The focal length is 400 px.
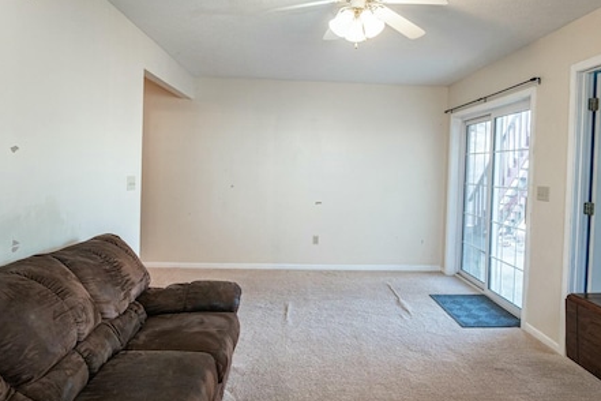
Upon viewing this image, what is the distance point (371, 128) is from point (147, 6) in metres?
3.14

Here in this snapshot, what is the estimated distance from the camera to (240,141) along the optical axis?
16.7 feet

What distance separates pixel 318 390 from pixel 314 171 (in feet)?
10.2

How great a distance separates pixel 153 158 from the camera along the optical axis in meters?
5.07

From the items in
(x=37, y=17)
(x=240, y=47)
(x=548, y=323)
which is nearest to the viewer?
(x=37, y=17)

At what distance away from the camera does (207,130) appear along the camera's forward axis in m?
5.08

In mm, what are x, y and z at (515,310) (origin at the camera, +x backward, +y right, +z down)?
(-3750, 2066, 1042)

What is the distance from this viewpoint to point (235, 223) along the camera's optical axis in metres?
5.18

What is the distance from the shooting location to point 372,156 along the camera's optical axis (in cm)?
516

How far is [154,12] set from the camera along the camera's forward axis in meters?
2.86

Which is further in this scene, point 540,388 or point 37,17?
point 540,388

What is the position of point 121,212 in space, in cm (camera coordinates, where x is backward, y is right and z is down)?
(-314, -137, 8)

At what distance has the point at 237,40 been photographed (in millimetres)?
3430

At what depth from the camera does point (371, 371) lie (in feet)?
8.81

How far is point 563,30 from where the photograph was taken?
2.77 meters

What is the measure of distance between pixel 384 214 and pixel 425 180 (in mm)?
715

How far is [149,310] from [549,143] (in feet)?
10.2

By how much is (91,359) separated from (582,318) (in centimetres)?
216

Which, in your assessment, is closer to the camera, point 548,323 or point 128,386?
point 128,386

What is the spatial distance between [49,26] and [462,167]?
453 cm

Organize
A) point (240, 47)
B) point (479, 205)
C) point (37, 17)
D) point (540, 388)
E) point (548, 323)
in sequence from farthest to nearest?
point (479, 205) > point (240, 47) > point (548, 323) > point (540, 388) > point (37, 17)

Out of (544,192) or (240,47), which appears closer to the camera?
(544,192)

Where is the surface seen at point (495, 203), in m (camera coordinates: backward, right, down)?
(-4.22, 2.13, 0.03)
